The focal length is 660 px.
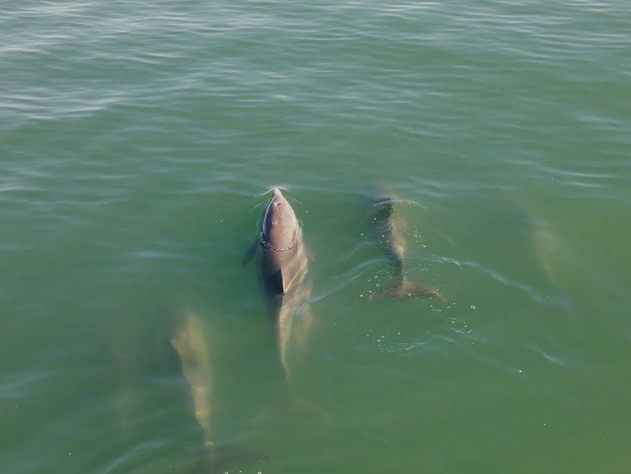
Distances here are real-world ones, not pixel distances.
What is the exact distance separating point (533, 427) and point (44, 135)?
15.7m

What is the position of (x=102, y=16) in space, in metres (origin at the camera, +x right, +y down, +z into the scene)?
(-8.97, -9.33, 28.40)

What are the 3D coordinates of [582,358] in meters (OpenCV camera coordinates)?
(4.78, 2.17, 11.50)

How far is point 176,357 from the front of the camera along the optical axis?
11.9 metres

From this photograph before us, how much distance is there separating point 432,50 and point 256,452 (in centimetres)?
1783

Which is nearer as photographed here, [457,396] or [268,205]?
[457,396]

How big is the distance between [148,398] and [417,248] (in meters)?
6.43

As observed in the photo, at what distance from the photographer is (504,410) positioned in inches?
420

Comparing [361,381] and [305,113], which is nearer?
[361,381]

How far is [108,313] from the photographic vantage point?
1324 cm

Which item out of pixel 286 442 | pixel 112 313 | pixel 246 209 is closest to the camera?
pixel 286 442

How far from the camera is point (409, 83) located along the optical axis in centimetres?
2192

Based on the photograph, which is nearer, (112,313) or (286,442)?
(286,442)

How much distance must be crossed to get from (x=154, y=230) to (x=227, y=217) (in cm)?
169

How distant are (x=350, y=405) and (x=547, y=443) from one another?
3172 mm

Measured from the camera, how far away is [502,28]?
25.6 metres

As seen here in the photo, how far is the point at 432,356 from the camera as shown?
1167 cm

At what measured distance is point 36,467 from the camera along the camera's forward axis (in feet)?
33.9

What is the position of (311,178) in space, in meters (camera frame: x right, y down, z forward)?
(-0.10, -1.52, 17.21)

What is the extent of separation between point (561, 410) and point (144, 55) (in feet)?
64.9

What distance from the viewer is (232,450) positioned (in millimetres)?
10139

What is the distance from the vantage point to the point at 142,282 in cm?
1397

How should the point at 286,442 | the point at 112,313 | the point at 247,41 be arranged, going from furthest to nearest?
1. the point at 247,41
2. the point at 112,313
3. the point at 286,442
